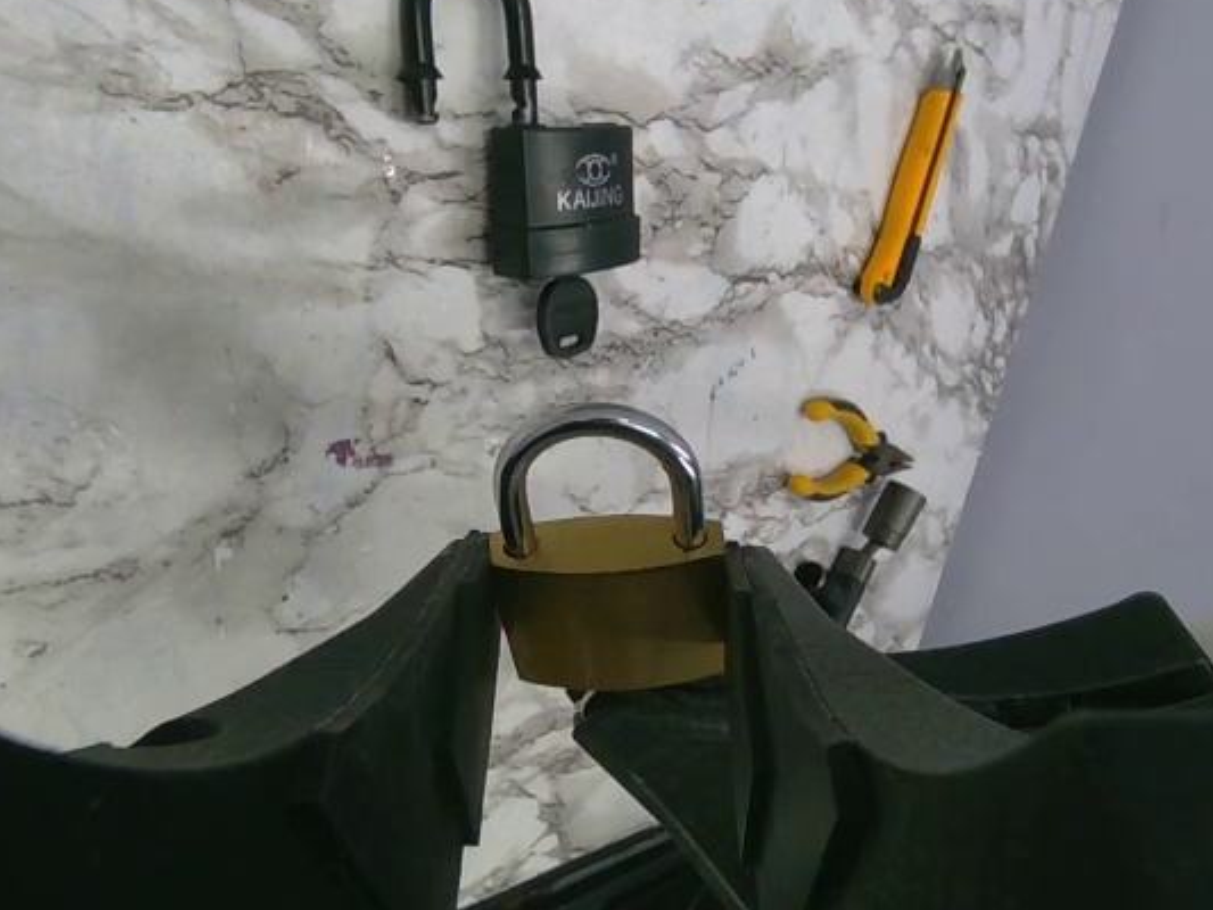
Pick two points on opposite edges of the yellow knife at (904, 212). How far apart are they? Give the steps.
Physical size ≈ 14.7 cm
Endpoints: (875, 302), (959, 52)
Apparent size = √((959 − 875)² + (302 − 52)²) = 264 px
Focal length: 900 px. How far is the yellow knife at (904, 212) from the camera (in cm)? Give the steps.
Depth = focal length × physical size ÷ apparent size = 900 × 14.7 ÷ 264 = 50.1 cm
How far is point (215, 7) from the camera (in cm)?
22.0
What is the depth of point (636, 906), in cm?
50.5
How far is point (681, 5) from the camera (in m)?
0.339
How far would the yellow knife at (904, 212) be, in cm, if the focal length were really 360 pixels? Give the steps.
Depth = focal length × physical size ÷ apparent size = 360 × 14.7 ÷ 264 = 20.0 cm
